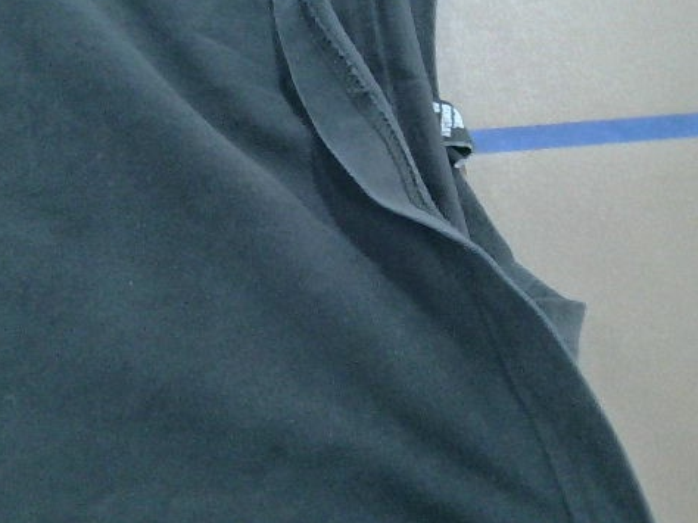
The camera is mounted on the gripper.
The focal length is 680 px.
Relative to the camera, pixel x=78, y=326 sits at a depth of 8.5 inches.
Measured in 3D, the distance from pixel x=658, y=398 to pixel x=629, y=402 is 0.4 inches.
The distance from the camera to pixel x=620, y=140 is 10.1 inches.
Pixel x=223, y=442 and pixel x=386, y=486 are 2.0 inches apart.
